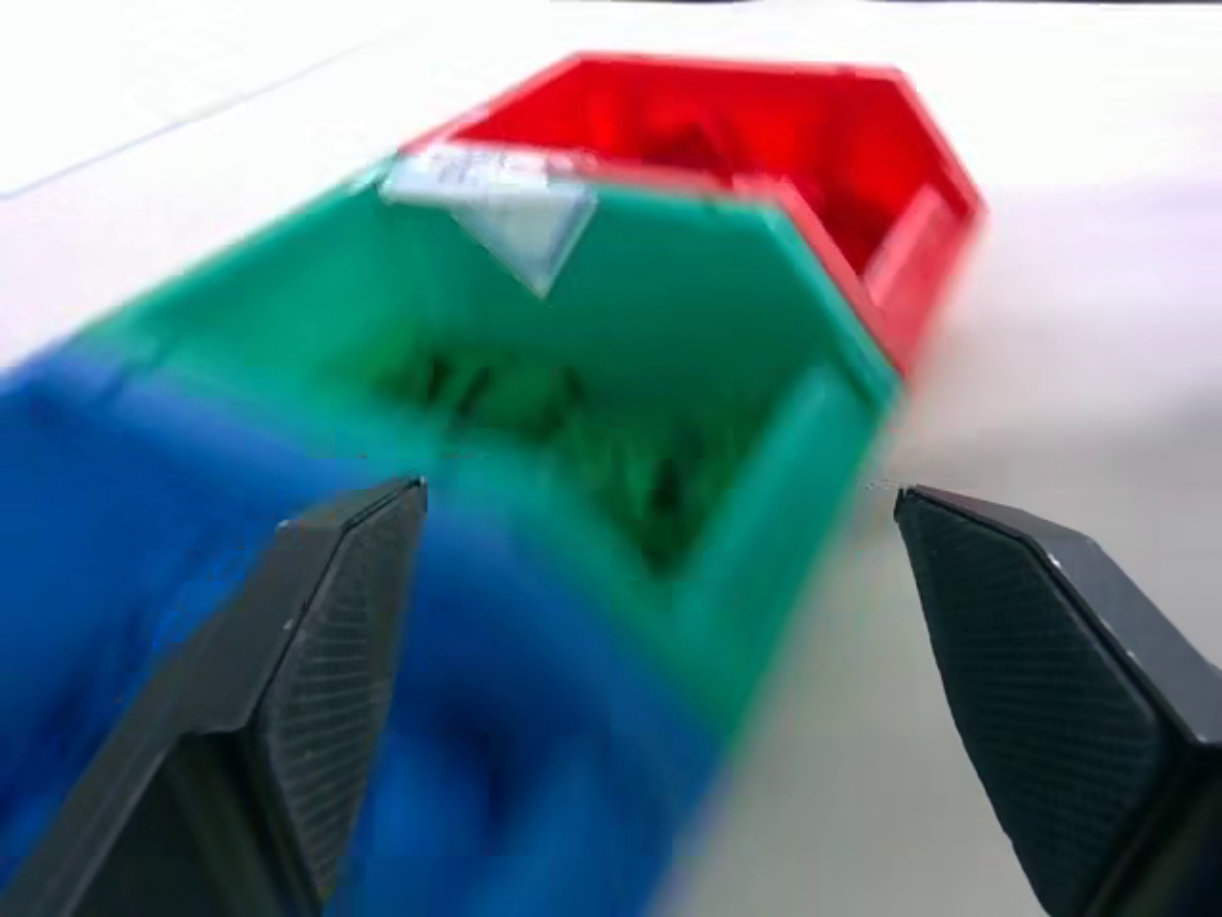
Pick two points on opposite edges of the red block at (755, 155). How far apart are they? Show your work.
Real span ≈ 18.0 cm
Edge pixels: (556, 65), (961, 249)
Apparent span = √((961 - 556)² + (249 - 65)²) = 445 px
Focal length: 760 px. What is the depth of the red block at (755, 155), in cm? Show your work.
Depth = focal length × real span / apparent span = 760 × 18.0 / 445 = 30.7 cm
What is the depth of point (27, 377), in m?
0.156
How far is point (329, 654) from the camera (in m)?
0.067
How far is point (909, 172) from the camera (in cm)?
28.3
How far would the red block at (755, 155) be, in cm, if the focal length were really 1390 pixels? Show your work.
Depth = focal length × real span / apparent span = 1390 × 18.0 / 445 = 56.2 cm
